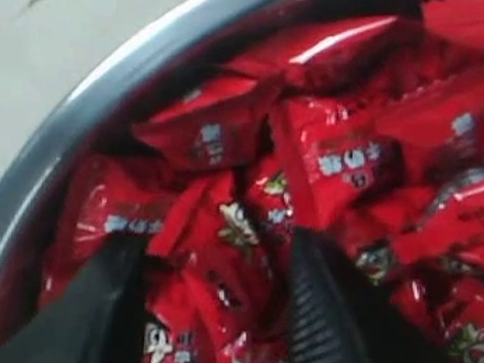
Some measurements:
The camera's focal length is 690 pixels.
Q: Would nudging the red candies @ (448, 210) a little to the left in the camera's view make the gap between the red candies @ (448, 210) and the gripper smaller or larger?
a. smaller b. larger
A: a
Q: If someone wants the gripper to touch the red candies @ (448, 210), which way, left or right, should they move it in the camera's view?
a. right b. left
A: a
